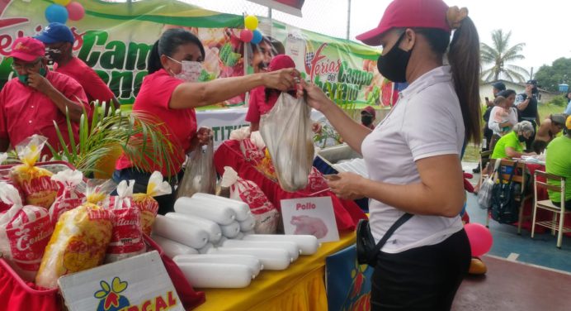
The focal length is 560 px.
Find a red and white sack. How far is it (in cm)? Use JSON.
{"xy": [125, 225], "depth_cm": 150.8}
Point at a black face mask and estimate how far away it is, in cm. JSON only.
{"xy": [394, 63], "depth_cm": 174.4}
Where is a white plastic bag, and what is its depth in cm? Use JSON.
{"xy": [290, 141], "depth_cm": 213.5}
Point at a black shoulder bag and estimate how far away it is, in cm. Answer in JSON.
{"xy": [369, 240], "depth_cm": 181.6}
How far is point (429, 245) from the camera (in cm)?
166.7
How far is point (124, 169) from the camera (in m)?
2.286
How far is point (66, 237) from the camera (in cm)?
143.4
